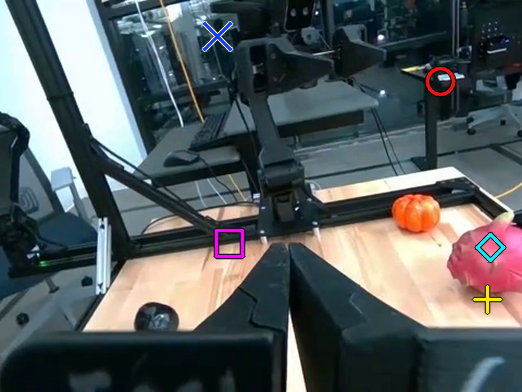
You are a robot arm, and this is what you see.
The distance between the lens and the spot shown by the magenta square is 73 centimeters.
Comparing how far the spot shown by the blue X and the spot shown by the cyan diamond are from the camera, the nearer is the spot shown by the cyan diamond.
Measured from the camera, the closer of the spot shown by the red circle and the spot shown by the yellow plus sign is the spot shown by the yellow plus sign.
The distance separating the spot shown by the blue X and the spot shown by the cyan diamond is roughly 340 centimeters.
